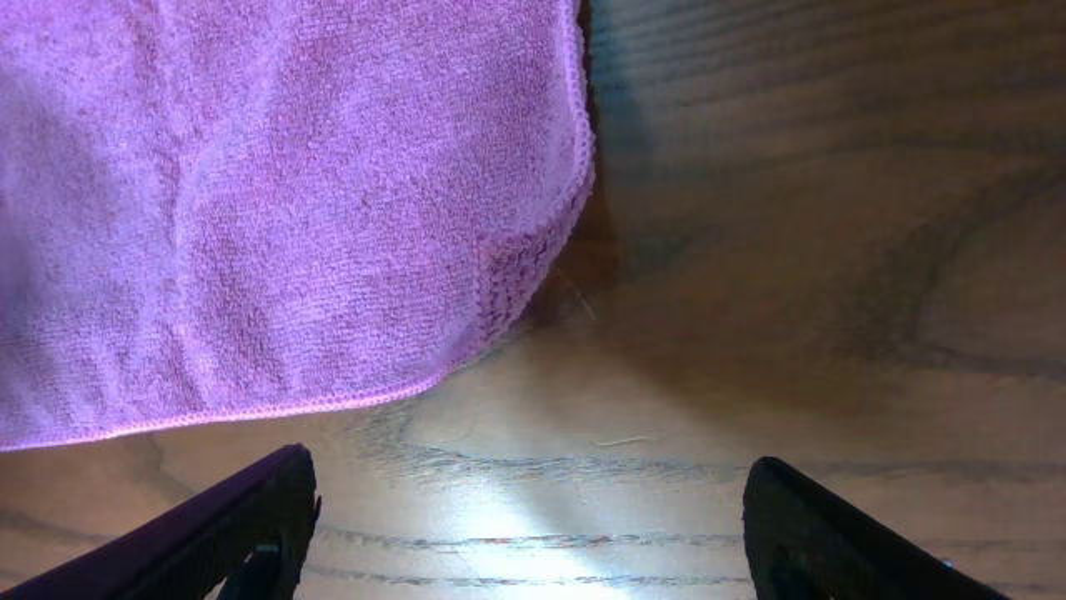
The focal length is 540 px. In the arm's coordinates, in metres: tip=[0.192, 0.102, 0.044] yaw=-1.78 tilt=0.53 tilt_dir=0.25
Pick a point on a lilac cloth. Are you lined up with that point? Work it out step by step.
Lilac cloth: at (297, 165)
Where the gripper would land: (580, 431)
Offset right in the picture ≈ -0.089 m
Offset up in the picture ≈ 0.079 m
Picture right, in the arm's axes = (cos(yaw), sin(yaw)) = (cos(-1.78), sin(-1.78)) = (-0.208, -0.978)
Picture up, in the arm's axes = (-sin(yaw), cos(yaw)) = (0.978, -0.208)
Move = offset right × picture right + offset up × picture up = -0.089 × (-0.208, -0.978) + 0.079 × (0.978, -0.208) = (0.096, 0.071) m
New position = tip + move = (0.192, 0.102) + (0.096, 0.071) = (0.288, 0.173) m
Length of the move = √(0.096² + 0.071²) = 0.119 m
Lined up (within 0.02 m)? 0.119 ≥ 0.02, so no
